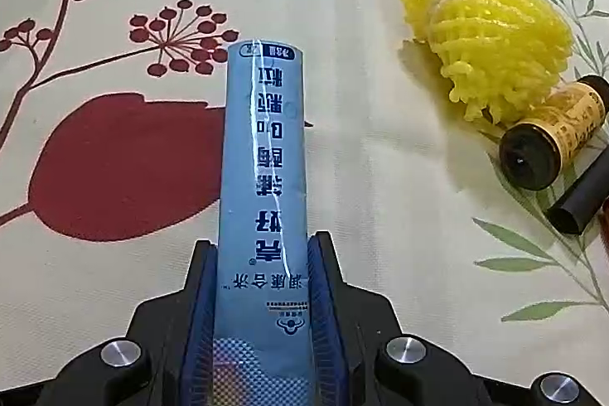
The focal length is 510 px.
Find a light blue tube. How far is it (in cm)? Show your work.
Position in the image: (261, 326)
Opposite edges: (219, 230), (306, 230)
Apparent size = 306 − 219 = 87 px
Physical size ≈ 1.9 cm
Distance = focal length × physical size ÷ apparent size = 510 × 1.9 ÷ 87 = 11.1 cm
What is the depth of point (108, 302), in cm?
11.8
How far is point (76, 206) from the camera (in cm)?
13.4
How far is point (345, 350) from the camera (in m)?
0.08
